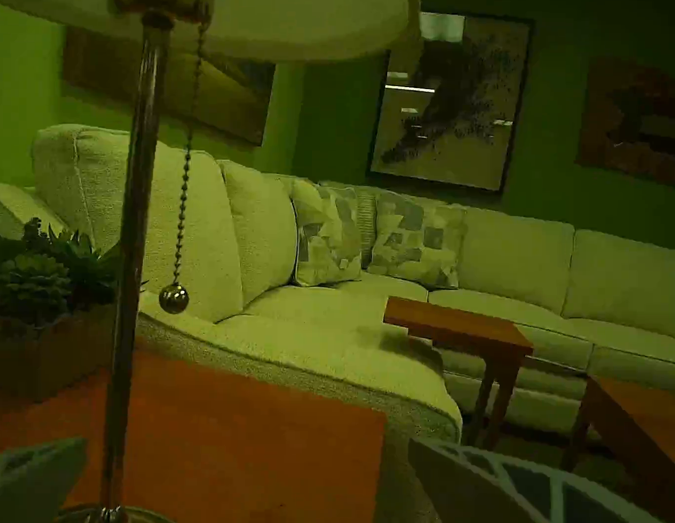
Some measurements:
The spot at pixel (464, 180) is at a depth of 2.91 meters.
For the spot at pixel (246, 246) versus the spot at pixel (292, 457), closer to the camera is the spot at pixel (292, 457).
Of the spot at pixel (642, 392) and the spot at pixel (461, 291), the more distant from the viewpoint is the spot at pixel (461, 291).
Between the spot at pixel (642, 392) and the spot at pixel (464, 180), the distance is 1.67 meters.
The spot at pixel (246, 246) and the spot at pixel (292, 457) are 1.14 meters apart.
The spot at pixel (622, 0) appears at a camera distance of 2.68 meters.
